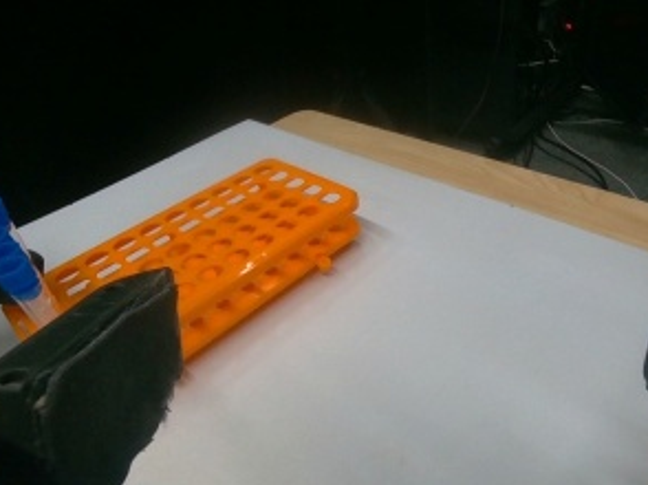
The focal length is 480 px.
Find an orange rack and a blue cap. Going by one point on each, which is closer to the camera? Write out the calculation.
Orange rack: pixel (245, 236), depth ≈ 35.5 cm
Blue cap: pixel (14, 276), depth ≈ 23.4 cm
Depths: 23.4 < 35.5
Closer to the camera: blue cap
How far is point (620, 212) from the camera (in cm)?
43.0
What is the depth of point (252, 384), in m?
0.308
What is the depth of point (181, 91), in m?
1.182
